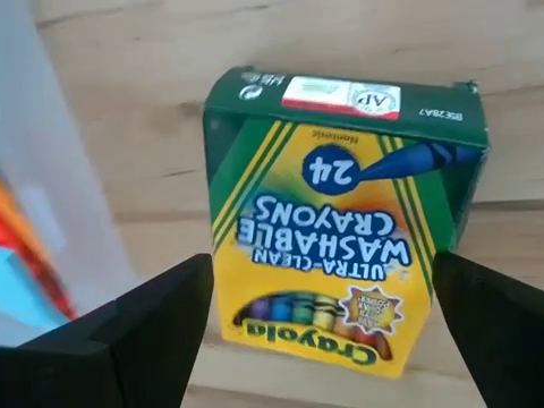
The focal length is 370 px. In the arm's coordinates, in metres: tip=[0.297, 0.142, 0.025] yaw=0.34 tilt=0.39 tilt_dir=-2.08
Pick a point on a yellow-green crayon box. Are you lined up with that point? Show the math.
Yellow-green crayon box: at (334, 215)
Where the gripper would land: (329, 266)
Error right in the picture ≈ 0.000 m
Error up in the picture ≈ 0.018 m
Picture right, in the arm's axes = (cos(yaw), sin(yaw)) = (cos(0.34), sin(0.34)) = (0.943, 0.333)
Picture up, in the arm's axes = (-sin(yaw), cos(yaw)) = (-0.333, 0.943)
Move = error right · picture right + error up · picture up = 0.000 · (0.943, 0.333) + 0.018 · (-0.333, 0.943) = (-0.006, 0.017) m
Goal = tip + move = (0.297, 0.142) + (-0.006, 0.017) = (0.291, 0.159) m
Distance to move = √((-0.006)² + 0.017²) = 0.018 m
Lined up (within 0.02 m)? 0.018 < 0.02, so yes
